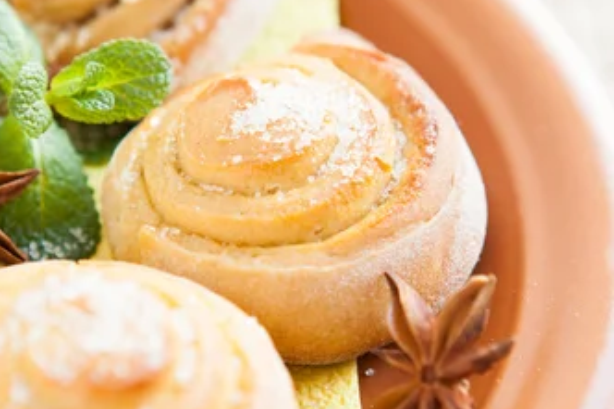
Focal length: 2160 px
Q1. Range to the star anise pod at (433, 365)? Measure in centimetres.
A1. Around 36.5 cm.

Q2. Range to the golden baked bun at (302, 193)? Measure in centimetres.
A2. Around 37.4 cm.

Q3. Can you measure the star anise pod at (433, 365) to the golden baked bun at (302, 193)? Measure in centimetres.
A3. Around 3.8 cm.

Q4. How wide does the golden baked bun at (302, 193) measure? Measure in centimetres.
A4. Around 6.6 cm.

